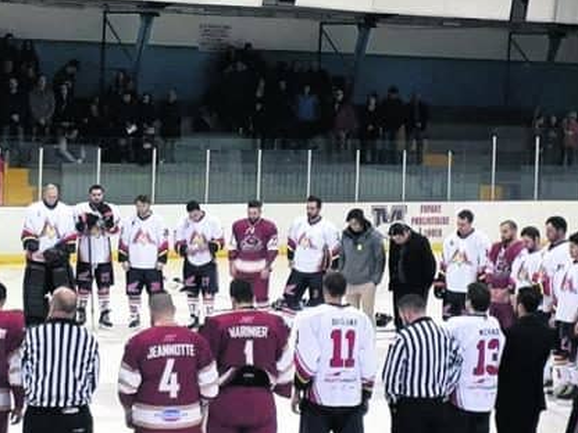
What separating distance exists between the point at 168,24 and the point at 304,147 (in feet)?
21.7

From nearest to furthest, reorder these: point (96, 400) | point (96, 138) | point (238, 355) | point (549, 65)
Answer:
1. point (238, 355)
2. point (96, 400)
3. point (96, 138)
4. point (549, 65)

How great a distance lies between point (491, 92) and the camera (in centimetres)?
3695

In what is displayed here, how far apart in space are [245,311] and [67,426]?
139 cm

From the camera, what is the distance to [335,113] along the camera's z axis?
1243 inches

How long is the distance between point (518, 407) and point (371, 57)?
2625 cm

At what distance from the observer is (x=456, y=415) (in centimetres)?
919

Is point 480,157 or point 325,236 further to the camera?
point 480,157

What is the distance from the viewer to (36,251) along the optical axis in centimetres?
1573

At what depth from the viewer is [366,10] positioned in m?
28.9

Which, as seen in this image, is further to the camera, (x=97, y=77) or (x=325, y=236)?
(x=97, y=77)

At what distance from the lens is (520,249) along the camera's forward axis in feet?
46.2

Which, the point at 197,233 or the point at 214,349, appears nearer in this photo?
the point at 214,349

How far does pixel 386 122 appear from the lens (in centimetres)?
3184

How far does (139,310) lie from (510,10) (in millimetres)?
16416

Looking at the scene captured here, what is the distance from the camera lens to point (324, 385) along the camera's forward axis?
8770 mm

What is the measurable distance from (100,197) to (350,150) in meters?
10.8

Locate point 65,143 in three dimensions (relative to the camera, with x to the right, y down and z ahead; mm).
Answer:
(-3591, -1174, 23375)

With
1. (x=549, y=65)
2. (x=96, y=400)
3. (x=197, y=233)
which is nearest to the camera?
(x=96, y=400)

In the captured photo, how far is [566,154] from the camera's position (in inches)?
1147

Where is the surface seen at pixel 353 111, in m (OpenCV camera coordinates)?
(1.36, -2.23, 31.33)

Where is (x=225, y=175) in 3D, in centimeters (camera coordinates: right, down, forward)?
(-106, -69, 2460)

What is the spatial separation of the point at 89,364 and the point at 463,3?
2301 centimetres
